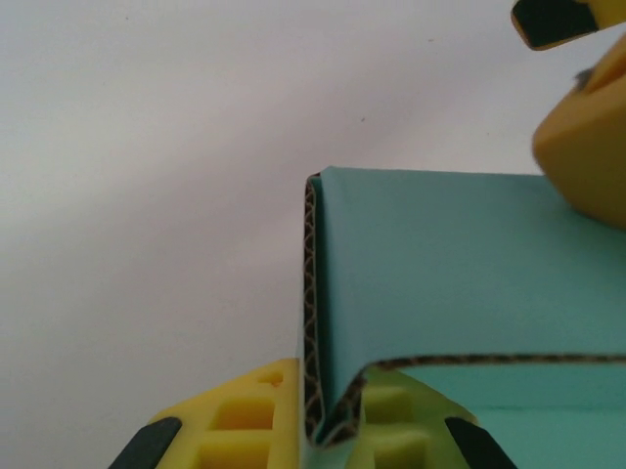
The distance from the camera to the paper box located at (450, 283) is 8.6 cm.
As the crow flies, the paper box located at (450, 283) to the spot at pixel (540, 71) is 31.7 cm.
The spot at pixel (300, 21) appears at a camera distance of 31.8 cm.
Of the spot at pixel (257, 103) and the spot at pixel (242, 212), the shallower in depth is the spot at pixel (242, 212).
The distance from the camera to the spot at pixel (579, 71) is 32.6 cm.
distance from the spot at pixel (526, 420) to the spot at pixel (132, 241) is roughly 16.7 cm
